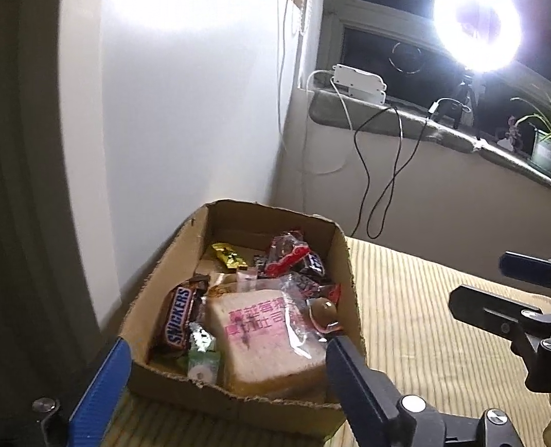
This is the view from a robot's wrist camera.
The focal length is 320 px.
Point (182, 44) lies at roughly 23.7 cm from the camera.
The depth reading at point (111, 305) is 21.9 cm.
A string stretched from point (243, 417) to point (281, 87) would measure 59.1 cm.
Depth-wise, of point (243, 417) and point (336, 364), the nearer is point (336, 364).
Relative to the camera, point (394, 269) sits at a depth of 43.2 cm.
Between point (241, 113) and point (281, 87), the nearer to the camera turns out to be point (241, 113).
